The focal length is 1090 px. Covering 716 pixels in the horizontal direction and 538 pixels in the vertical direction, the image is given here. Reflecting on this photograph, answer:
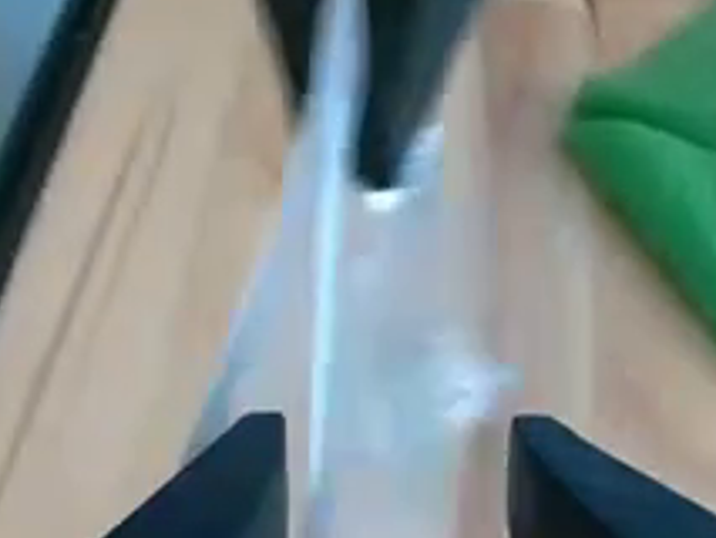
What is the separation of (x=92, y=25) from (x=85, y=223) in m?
0.100

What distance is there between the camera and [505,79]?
417mm

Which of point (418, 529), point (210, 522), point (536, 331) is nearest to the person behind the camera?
point (210, 522)

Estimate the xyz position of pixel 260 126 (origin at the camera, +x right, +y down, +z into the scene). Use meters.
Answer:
(-0.036, -0.051, 0.391)

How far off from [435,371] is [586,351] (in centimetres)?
4.9

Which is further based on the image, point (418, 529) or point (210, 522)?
point (418, 529)

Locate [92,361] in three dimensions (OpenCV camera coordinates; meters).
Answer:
(-0.080, 0.028, 0.323)

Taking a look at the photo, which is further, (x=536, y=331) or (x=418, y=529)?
(x=536, y=331)

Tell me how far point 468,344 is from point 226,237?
87mm

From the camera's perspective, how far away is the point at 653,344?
13.66 inches

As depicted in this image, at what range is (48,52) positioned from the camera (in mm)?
407

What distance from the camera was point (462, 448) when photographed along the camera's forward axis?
0.318m

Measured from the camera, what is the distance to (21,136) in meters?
0.379

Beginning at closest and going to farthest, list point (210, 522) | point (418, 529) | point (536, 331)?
point (210, 522)
point (418, 529)
point (536, 331)

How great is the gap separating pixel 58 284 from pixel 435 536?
0.141m

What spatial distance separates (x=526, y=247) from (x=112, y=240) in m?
0.137

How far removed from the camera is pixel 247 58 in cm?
41.4

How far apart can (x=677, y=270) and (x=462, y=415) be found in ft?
0.298

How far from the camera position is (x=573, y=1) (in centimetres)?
45.0

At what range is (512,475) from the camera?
105 mm

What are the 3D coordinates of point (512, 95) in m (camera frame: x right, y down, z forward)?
(0.058, -0.065, 0.412)

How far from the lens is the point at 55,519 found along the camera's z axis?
0.291 meters
